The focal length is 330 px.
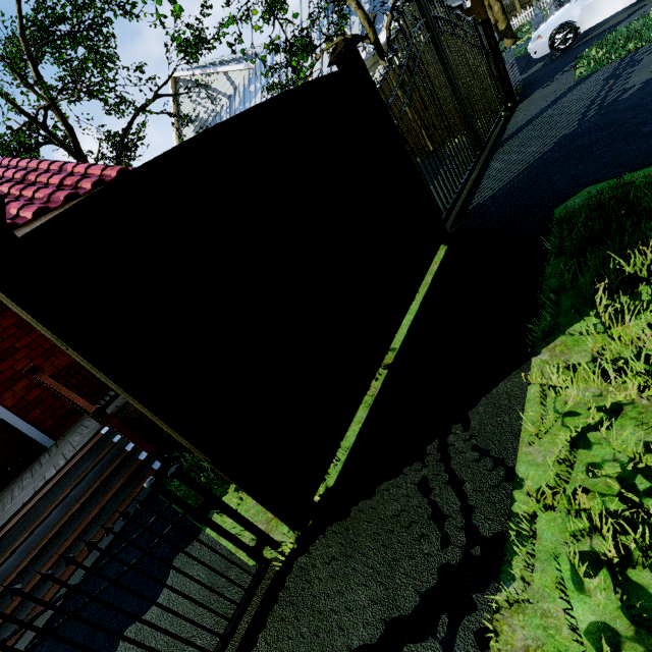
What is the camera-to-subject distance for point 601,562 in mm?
1402

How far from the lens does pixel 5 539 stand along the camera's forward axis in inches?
143

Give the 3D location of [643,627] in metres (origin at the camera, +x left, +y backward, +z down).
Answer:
(-1.19, -1.22, 1.12)

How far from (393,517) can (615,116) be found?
19.7 feet

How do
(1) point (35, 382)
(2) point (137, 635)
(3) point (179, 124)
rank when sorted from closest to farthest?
(2) point (137, 635) → (1) point (35, 382) → (3) point (179, 124)

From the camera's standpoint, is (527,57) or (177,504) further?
(527,57)

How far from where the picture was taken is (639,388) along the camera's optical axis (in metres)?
1.83

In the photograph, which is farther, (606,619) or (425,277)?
(425,277)

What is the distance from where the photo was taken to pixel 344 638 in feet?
5.66

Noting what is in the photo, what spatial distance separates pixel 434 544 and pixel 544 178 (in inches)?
184

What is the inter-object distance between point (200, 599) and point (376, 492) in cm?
156

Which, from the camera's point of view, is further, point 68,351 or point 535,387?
point 535,387

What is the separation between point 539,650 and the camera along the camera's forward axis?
132cm

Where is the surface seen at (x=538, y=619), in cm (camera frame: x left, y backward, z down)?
(-90, -138, 124)

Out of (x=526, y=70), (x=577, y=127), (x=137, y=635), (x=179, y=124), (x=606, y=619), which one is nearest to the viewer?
(x=606, y=619)

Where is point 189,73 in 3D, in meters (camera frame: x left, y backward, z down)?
(7.20, -17.25, -13.34)

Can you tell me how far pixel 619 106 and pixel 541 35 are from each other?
7.88 meters

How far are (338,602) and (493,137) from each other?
8749 millimetres

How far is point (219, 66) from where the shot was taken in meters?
16.4

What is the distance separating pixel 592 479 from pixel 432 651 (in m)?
1.12

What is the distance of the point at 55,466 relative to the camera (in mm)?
4387

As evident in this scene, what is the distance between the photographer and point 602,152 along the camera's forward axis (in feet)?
13.1

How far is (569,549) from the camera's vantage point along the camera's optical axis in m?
1.42
